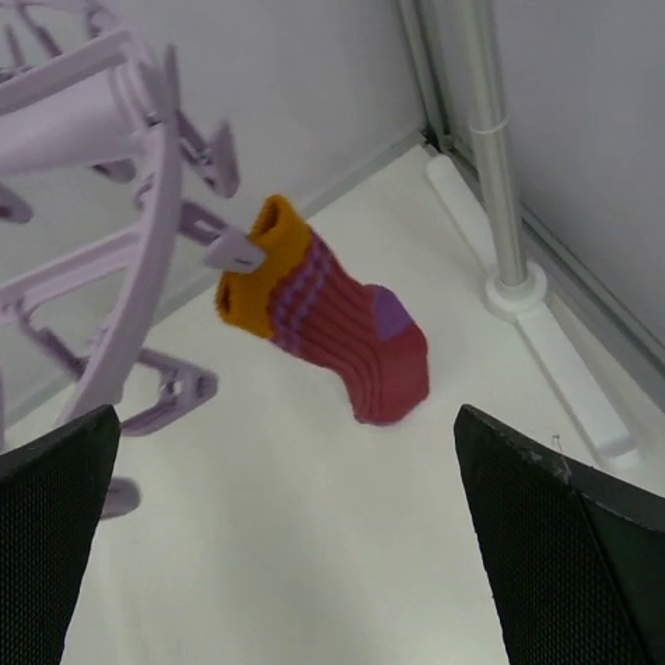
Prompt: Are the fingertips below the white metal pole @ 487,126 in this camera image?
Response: Yes.

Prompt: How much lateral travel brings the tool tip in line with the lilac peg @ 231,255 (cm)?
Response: About 2.4 cm to the left.

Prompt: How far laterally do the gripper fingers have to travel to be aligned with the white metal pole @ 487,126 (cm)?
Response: For the white metal pole @ 487,126: 11.7 cm to the right.

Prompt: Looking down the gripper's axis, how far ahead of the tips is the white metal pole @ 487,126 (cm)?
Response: 22.4 cm in the pointing direction.

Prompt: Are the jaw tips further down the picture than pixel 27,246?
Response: Yes.

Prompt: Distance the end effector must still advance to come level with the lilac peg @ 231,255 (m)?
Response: It's 0.099 m.

